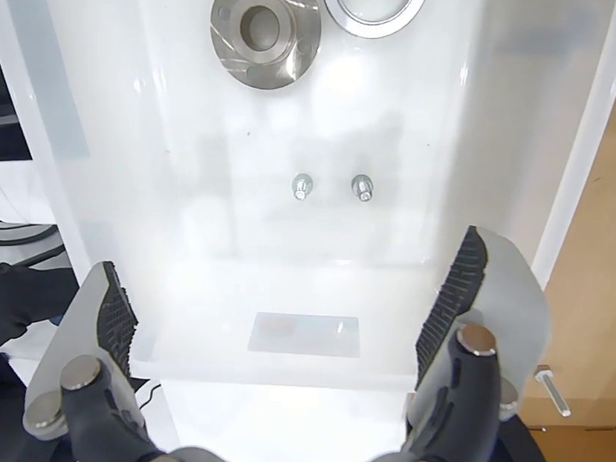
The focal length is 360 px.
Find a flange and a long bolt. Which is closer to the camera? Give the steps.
Flange: at (265, 26), depth ≈ 16.7 cm
Long bolt: at (553, 390), depth ≈ 27.2 cm
Depths: 16.7 < 27.2
Closer to the camera: flange
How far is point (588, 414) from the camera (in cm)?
30.9
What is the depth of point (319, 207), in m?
0.232
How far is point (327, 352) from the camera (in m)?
0.189
